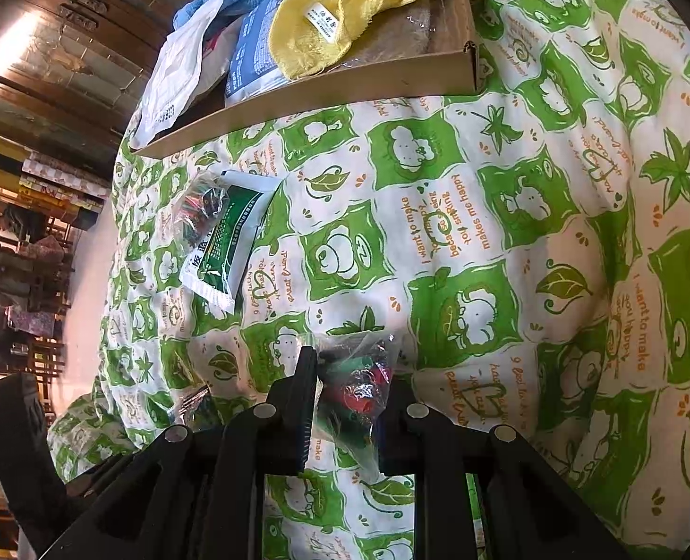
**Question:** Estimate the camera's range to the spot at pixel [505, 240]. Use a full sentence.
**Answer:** The camera depth at the spot at pixel [505, 240] is 4.0 inches.

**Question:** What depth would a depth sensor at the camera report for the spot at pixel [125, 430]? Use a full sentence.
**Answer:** The spot at pixel [125, 430] is at a depth of 7.1 inches.

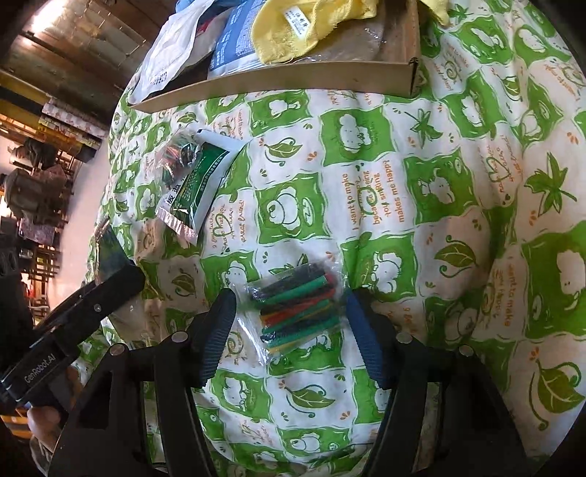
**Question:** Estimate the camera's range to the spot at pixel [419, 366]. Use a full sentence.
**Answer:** The camera depth at the spot at pixel [419, 366] is 2.3 inches.

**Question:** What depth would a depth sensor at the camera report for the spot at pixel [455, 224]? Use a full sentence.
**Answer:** The spot at pixel [455, 224] is at a depth of 3.7 inches.

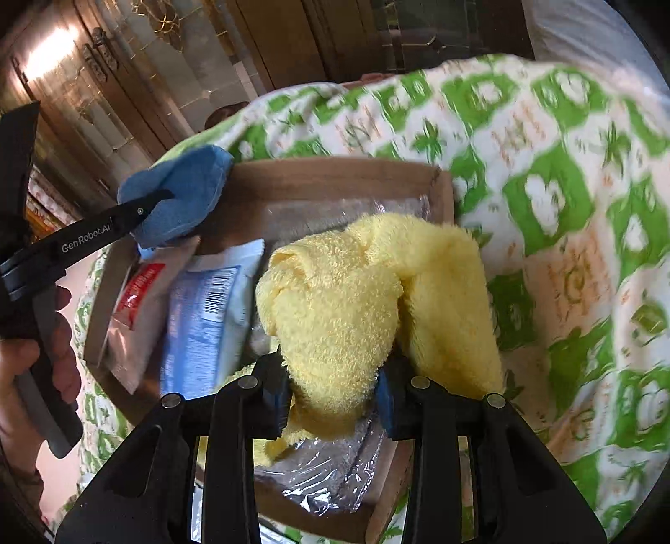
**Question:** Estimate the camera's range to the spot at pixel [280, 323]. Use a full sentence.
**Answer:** The camera depth at the spot at pixel [280, 323] is 3.3 inches.

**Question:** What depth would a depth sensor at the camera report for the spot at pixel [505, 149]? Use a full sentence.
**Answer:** The spot at pixel [505, 149] is at a depth of 3.7 inches.

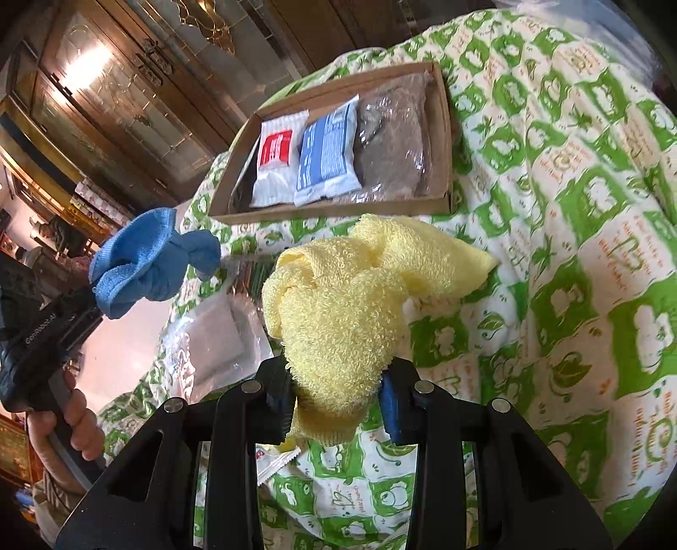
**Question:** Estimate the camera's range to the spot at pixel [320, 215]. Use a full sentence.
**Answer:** The camera depth at the spot at pixel [320, 215] is 10.4 inches.

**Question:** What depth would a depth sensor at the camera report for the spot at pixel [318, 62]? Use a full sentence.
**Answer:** The spot at pixel [318, 62] is at a depth of 31.2 inches.

